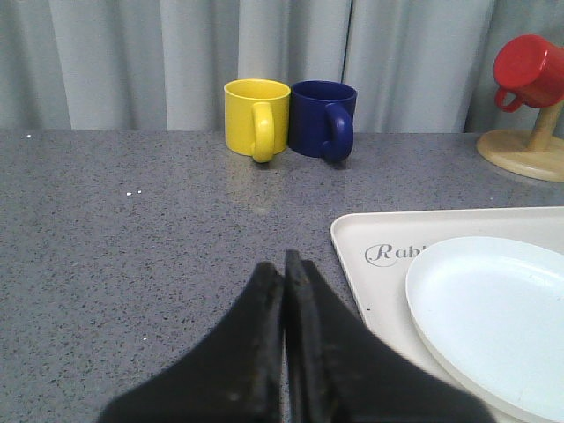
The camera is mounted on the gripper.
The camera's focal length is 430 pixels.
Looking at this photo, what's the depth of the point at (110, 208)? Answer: 45.5 cm
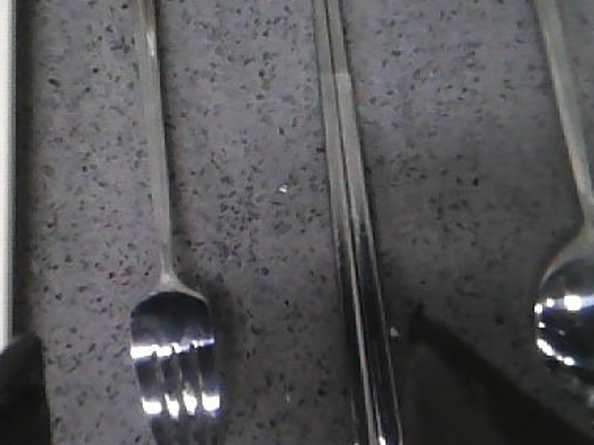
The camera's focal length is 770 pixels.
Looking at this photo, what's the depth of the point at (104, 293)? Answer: 23.9 cm
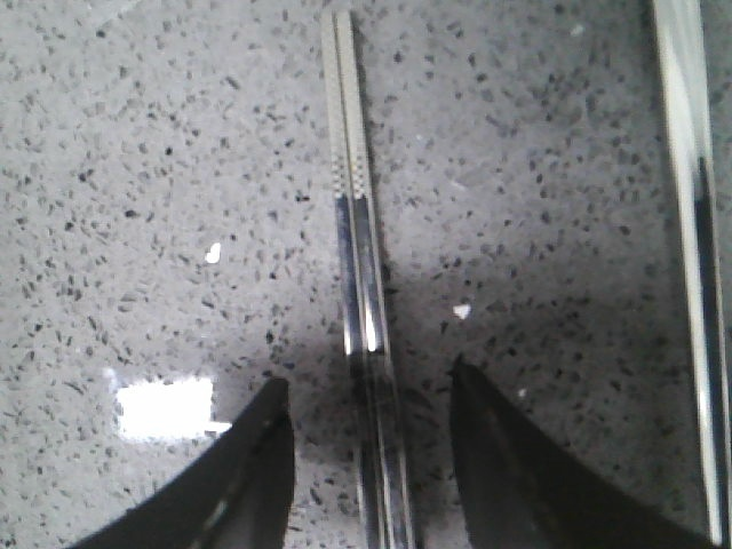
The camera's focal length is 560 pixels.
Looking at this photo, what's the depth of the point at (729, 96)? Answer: 11.8 cm
